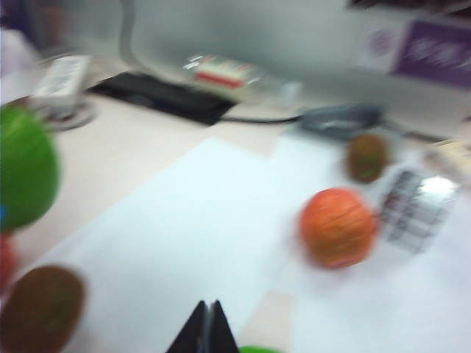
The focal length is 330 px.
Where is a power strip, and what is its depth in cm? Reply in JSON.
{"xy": [57, 92], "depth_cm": 52.5}
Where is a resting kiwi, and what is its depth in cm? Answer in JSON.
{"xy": [366, 154], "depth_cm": 42.4}
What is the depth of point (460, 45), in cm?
46.0
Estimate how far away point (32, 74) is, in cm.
57.1
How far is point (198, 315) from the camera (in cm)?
8.8
